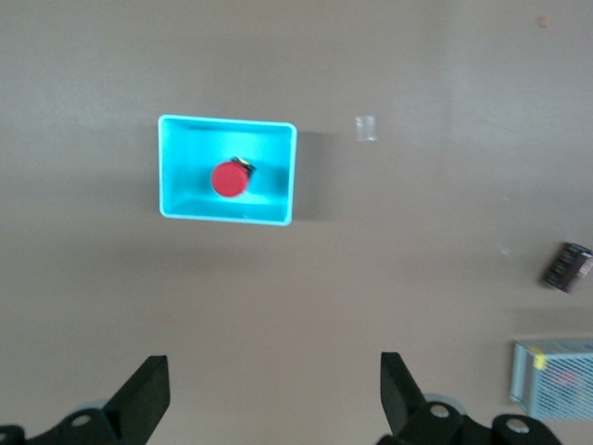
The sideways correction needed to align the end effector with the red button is 64 mm to the left.
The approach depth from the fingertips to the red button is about 221 mm.
